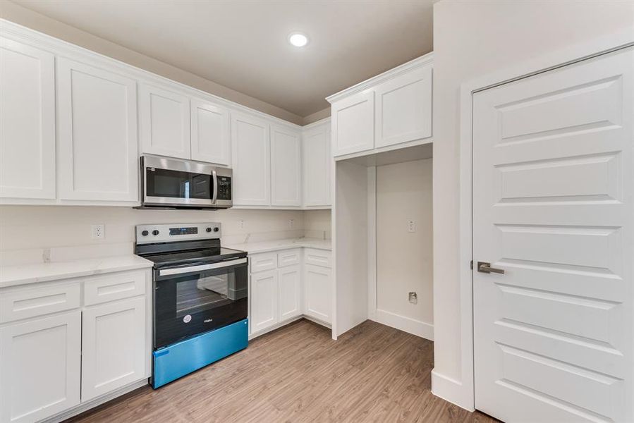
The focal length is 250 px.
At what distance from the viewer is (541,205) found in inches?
57.8

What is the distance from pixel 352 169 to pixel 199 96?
1791mm

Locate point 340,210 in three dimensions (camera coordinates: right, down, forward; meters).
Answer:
(0.26, -0.01, 2.78)

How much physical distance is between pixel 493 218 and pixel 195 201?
2.46 metres

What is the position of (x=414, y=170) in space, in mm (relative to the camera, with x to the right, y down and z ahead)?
(1096, -465, 2807)

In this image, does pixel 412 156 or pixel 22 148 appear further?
pixel 412 156

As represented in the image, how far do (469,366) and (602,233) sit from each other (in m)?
1.14

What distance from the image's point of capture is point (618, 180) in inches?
49.8

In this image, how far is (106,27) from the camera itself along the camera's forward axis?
2.09 metres

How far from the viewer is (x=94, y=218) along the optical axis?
7.04ft

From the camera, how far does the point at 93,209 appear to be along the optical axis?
7.04 feet

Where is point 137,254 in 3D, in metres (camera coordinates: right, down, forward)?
(-1.65, 0.40, 2.30)

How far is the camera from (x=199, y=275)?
217 cm

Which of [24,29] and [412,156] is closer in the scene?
[24,29]

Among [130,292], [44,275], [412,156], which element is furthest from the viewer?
[412,156]

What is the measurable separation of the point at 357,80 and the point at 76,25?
2672 millimetres

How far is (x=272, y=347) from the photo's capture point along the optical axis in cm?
256

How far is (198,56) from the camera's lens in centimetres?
251

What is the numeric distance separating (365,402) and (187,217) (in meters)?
2.37

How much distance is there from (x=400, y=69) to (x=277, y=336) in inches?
115

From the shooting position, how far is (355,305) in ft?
9.87

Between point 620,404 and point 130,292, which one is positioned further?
point 130,292

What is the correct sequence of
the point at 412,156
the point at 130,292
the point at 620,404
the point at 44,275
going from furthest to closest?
the point at 412,156
the point at 130,292
the point at 44,275
the point at 620,404
